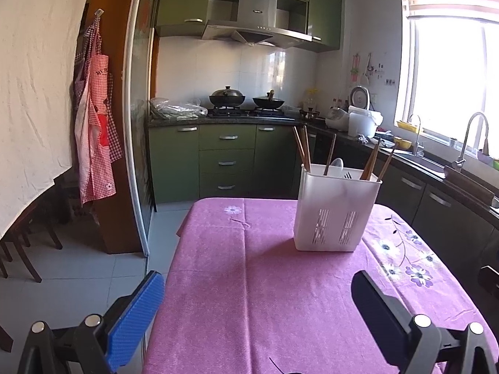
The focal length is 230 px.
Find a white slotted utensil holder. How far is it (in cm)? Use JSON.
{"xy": [336, 210], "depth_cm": 37.8}
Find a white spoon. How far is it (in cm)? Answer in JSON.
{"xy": [336, 166], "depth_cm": 40.0}
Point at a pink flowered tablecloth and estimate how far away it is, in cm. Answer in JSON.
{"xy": [278, 318], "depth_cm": 29.0}
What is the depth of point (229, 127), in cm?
170.1
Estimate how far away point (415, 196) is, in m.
0.884
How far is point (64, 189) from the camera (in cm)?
142.2
